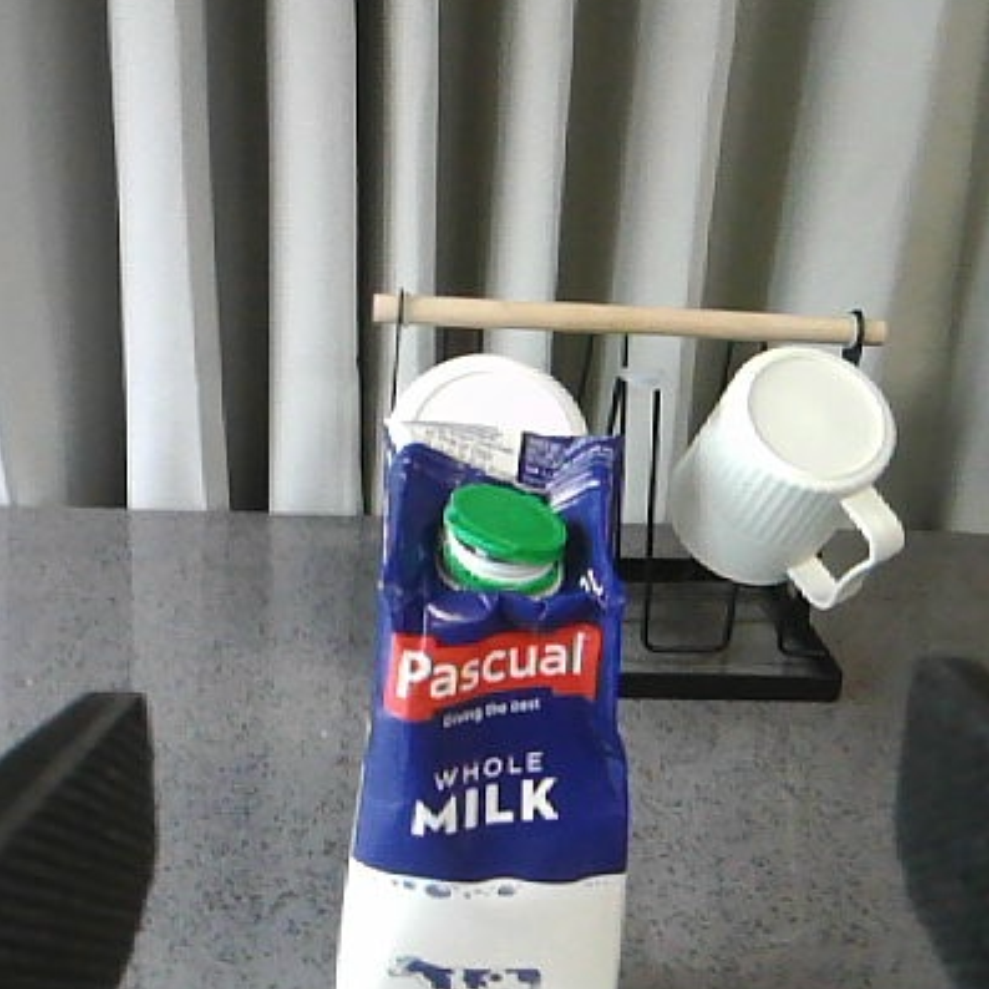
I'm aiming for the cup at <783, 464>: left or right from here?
Confirmed: right.

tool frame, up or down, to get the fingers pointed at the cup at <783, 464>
It's down in the gripper's frame.

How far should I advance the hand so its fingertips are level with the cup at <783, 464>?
The cup at <783, 464>: 15.2 inches.

